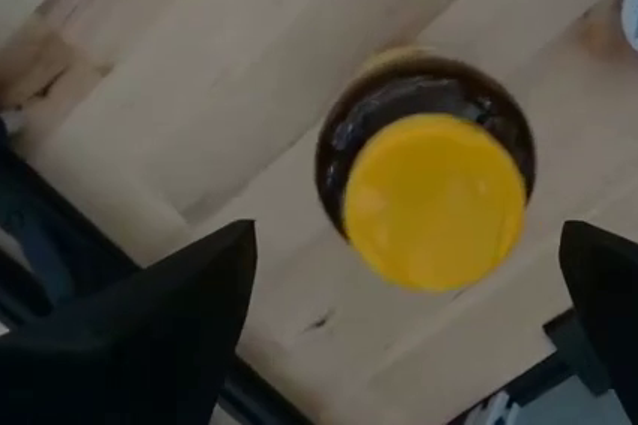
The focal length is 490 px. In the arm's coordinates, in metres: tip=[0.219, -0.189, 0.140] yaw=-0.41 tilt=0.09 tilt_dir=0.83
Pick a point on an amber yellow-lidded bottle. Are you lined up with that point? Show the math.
Amber yellow-lidded bottle: pixel (432, 192)
Where the gripper would land: (410, 219)
Offset right in the picture: about 0.005 m
Offset up in the picture: about 0.008 m
Picture right, in the arm's axes = (cos(yaw), sin(yaw)) = (cos(-0.41), sin(-0.41)) = (0.917, -0.399)
Picture up, in the arm's axes = (-sin(yaw), cos(yaw)) = (0.399, 0.917)
Move = offset right * picture right + offset up * picture up = 0.005 * (0.917, -0.399) + 0.008 * (0.399, 0.917) = (0.008, 0.005) m
New position = tip + move = (0.219, -0.189) + (0.008, 0.005) = (0.227, -0.184) m
Length of the move = sqrt(0.008^2 + 0.005^2) = 0.009 m
Lined up (within 0.02 m)? 0.009 < 0.02, so yes
